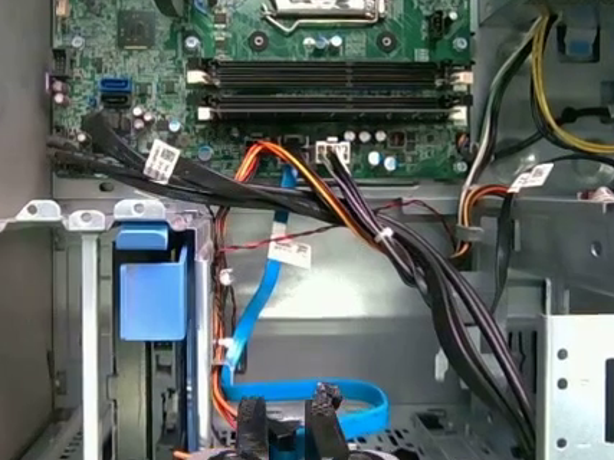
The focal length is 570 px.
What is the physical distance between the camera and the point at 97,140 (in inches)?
10.66

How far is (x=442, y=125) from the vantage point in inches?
13.42

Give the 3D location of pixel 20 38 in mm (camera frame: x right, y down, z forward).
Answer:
(-144, -97, 270)

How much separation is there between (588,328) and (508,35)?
214mm

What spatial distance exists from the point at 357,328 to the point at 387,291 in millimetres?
30

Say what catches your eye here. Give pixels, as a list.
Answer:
- blue flat cable [364,424]

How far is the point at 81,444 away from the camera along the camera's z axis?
0.274 m

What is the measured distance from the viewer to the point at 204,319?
0.203m

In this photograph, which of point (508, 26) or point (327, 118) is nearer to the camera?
point (327, 118)

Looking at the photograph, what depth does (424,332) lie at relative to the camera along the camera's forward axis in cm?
36.4

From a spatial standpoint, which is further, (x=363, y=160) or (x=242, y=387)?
(x=363, y=160)

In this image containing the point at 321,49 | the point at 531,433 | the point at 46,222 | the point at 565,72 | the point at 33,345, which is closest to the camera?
the point at 46,222

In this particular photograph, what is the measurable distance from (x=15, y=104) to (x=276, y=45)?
0.482 feet

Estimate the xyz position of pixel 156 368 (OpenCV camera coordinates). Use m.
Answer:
(-0.052, 0.048, 0.196)

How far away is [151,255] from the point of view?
0.191 metres

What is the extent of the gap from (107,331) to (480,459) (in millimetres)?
221

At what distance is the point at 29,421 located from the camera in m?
0.285

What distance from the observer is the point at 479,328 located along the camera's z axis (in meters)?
0.260
